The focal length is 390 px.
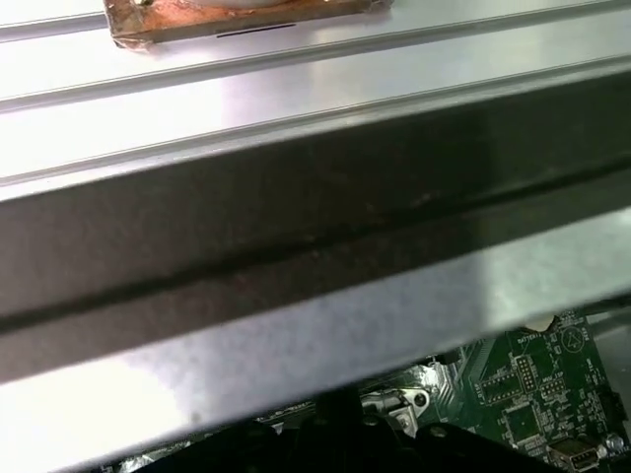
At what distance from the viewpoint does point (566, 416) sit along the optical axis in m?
0.185

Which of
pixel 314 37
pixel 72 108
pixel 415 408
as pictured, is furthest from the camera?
pixel 314 37

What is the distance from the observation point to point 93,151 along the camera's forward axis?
194 mm

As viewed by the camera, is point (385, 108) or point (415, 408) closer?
point (415, 408)

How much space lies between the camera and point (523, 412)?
183mm

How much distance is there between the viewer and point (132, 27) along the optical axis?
0.198 metres

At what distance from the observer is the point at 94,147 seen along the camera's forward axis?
0.639 ft

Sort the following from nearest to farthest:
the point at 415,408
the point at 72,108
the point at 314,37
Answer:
the point at 415,408
the point at 72,108
the point at 314,37

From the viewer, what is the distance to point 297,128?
21.2 cm

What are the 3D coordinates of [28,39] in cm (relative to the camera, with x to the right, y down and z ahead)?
(-14.5, -10.2, 19.6)

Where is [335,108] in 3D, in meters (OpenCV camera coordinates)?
(0.012, -0.073, 0.216)

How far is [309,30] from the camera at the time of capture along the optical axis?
21.9cm

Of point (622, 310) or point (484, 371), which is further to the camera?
point (622, 310)

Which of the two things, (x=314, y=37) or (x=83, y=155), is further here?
(x=314, y=37)

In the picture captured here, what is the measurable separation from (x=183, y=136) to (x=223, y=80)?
1.48 inches

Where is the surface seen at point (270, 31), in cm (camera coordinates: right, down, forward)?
(-2.4, -11.6, 21.6)

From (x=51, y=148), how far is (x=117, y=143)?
0.031 meters

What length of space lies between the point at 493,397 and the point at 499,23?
21.6 cm

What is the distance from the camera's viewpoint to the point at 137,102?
0.200 meters

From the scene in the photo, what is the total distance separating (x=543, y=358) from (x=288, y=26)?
0.219 meters

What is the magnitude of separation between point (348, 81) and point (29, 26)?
16.7 centimetres

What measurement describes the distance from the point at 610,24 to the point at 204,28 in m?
0.253

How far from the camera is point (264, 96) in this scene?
0.211 meters
